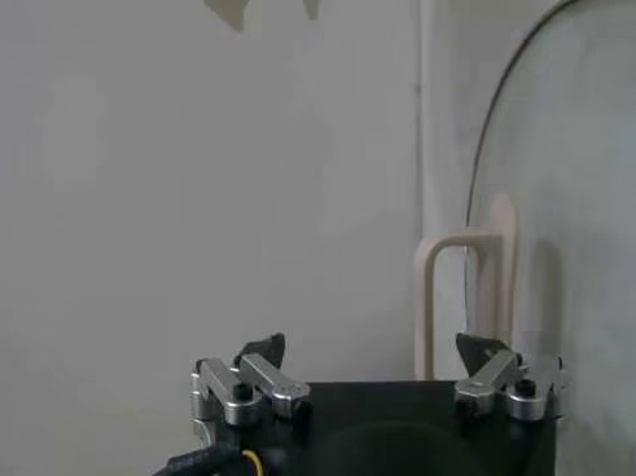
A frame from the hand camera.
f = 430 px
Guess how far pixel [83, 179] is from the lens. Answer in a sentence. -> From the viewpoint of this photo, pixel [83, 179] is 63cm away.
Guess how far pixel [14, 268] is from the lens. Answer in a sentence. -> From the viewpoint of this photo, pixel [14, 268] is 66cm away.
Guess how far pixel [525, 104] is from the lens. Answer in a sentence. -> From the viewpoint of this photo, pixel [525, 104] is 24cm away.
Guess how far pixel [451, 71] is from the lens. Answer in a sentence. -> From the viewpoint of this photo, pixel [451, 71] is 42cm away.
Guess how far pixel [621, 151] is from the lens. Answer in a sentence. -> From the viewpoint of this photo, pixel [621, 151] is 16cm away.
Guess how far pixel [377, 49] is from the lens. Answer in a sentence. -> From the viewpoint of this photo, pixel [377, 49] is 58cm away.
